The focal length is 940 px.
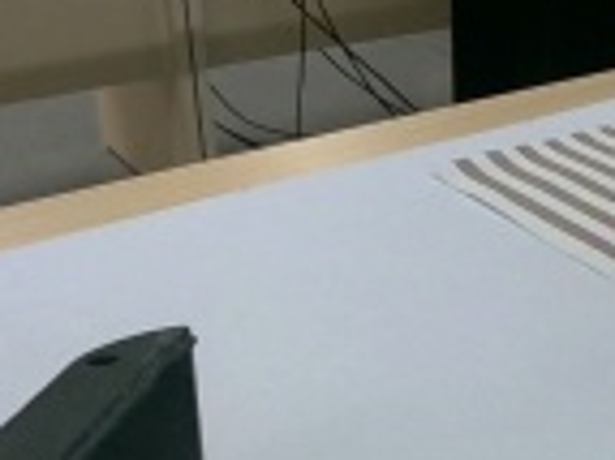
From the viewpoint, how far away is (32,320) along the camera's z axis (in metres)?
0.41

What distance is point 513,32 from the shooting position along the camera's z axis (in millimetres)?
1273

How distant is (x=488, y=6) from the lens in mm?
1298

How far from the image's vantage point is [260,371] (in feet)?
1.20

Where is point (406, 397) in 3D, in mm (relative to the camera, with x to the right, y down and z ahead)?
(37, 62, 344)

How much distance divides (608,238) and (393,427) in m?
0.18

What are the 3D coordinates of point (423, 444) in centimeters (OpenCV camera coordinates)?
(4.1, 7.5, 31.9)

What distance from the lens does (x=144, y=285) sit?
0.43 m

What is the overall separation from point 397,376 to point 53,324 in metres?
0.15

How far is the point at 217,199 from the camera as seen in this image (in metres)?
0.51

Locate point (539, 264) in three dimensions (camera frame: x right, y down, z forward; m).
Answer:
(0.110, 0.016, 0.430)

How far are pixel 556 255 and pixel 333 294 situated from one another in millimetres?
109

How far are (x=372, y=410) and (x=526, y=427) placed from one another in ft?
0.19

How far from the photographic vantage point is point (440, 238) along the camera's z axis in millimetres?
460

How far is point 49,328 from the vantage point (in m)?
0.41

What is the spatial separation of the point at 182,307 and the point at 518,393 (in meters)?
0.15

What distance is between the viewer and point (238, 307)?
0.41 m

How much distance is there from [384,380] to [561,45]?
0.94 m
